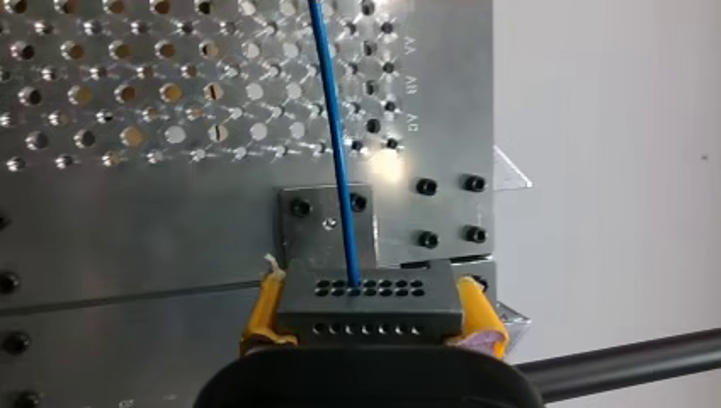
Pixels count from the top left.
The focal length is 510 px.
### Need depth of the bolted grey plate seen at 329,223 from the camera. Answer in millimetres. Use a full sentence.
Measured from the camera, the bolted grey plate seen at 329,223 is 273 mm away.

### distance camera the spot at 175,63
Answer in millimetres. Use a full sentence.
The camera sees the spot at 175,63 at a depth of 246 mm.

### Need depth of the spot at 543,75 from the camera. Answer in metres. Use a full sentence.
The distance between the lens and the spot at 543,75 is 0.31 m.

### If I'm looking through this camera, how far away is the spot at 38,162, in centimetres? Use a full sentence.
Looking through the camera, the spot at 38,162 is about 24 cm away.

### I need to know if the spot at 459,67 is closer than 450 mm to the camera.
Yes.

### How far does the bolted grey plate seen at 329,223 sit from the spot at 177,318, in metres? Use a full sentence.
The real-world distance between the spot at 177,318 and the bolted grey plate seen at 329,223 is approximately 0.09 m.

